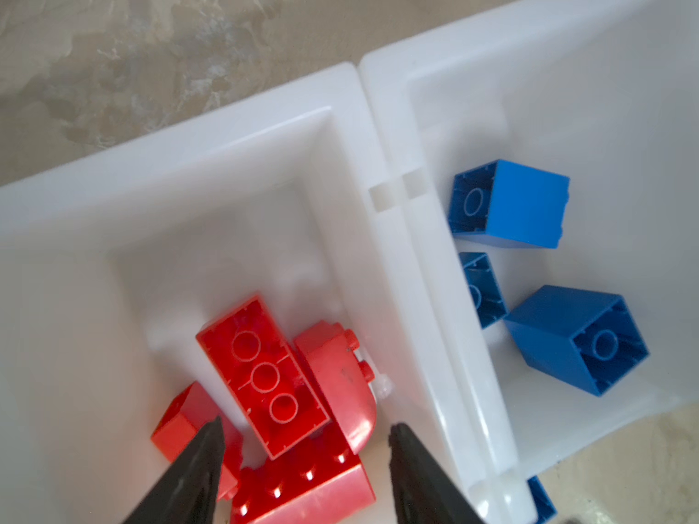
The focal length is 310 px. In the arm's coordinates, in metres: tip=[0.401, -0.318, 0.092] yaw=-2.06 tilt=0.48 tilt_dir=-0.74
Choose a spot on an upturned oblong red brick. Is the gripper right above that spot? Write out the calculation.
Upturned oblong red brick: at (263, 376)
Spot straight below the gripper: (300, 388)
Gap right in the image ≈ -0.016 m
Gap up in the image ≈ 0.006 m
Image right, in the arm's axes = (cos(yaw), sin(yaw)) = (cos(-2.06), sin(-2.06)) = (-0.470, -0.883)
Image up, in the arm's axes = (-sin(yaw), cos(yaw)) = (0.883, -0.470)
Move = gap right × image right + gap up × image up = -0.016 × (-0.470, -0.883) + 0.006 × (0.883, -0.470) = (0.013, 0.011) m
Target = tip + move = (0.401, -0.318) + (0.013, 0.011) = (0.414, -0.307) m
Distance to move = √(0.013² + 0.011²) = 0.017 m
Lined up (within 0.02 m)? 0.017 < 0.02, so yes
